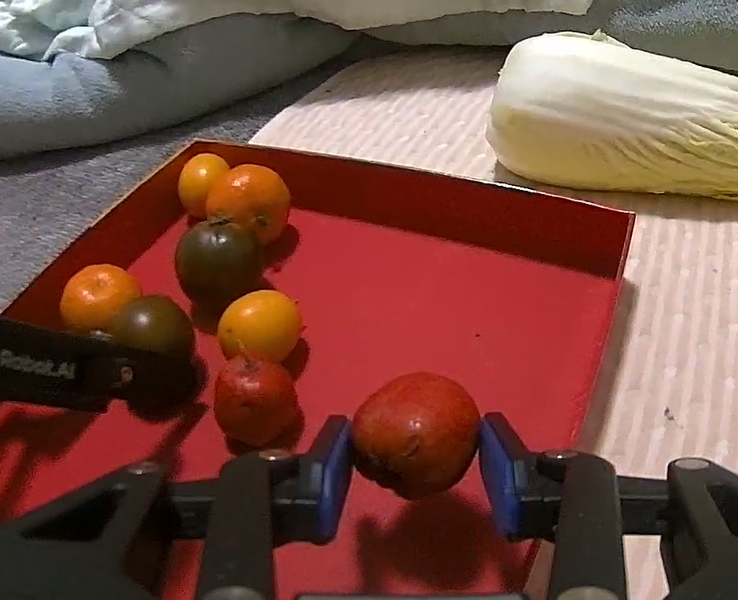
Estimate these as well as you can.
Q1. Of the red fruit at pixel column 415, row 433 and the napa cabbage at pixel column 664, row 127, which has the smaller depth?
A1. The red fruit is closest.

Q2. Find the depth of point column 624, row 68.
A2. 0.263 m.

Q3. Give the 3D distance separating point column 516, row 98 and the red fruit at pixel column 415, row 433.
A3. They're about 0.206 m apart.

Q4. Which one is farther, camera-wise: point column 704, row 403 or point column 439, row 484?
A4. Point column 704, row 403 is the farther one.

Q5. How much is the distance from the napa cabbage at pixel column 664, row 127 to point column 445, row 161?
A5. They're about 0.124 m apart.

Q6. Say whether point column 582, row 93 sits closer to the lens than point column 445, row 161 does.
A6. Yes

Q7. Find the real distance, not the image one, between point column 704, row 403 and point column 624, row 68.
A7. Somewhere around 0.166 m.

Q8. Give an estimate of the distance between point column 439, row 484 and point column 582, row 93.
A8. Somewhere around 0.211 m.

